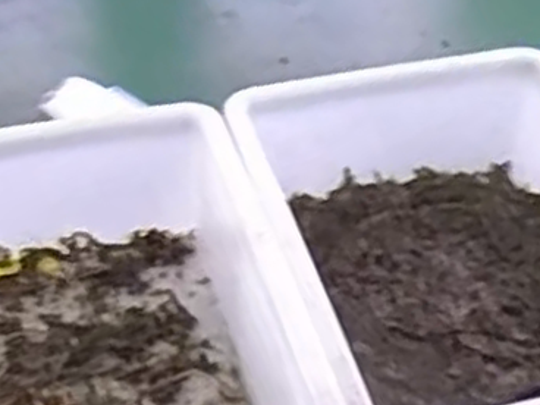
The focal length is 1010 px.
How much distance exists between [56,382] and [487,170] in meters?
0.436

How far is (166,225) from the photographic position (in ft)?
2.752

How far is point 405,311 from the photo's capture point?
28.50 inches

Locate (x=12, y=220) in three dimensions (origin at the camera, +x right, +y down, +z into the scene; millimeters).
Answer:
(-203, 16, 805)

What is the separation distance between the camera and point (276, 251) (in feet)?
2.175

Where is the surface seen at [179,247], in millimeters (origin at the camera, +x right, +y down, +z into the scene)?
(-74, 38, 831)

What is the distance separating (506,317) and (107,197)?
0.328 metres

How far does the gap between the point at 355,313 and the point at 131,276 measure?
7.47 inches

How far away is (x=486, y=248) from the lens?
2.540 feet

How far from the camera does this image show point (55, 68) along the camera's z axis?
2676 millimetres

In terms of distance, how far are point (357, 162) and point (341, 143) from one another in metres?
0.023

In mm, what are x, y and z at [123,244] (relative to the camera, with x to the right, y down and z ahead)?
(-120, 35, 832)

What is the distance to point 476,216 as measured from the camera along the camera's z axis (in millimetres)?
807

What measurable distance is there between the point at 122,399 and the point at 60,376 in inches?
1.95

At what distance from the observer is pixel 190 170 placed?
32.47 inches

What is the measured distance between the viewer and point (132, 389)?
70.7 cm

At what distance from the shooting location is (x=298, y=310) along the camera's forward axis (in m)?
0.626

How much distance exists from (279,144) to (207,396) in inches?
9.36
